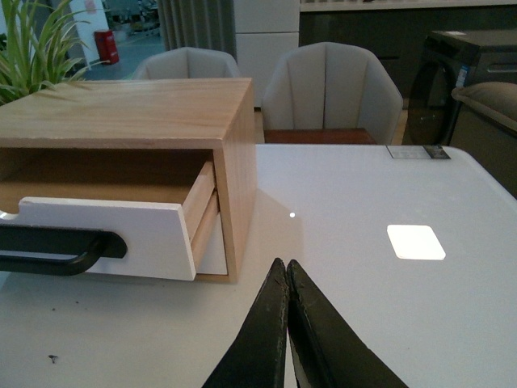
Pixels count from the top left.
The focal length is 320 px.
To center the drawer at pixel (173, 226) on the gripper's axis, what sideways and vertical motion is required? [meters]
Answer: Left by 0.07 meters, down by 0.08 meters.
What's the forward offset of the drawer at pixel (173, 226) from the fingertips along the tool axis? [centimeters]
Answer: ~13 centimeters.
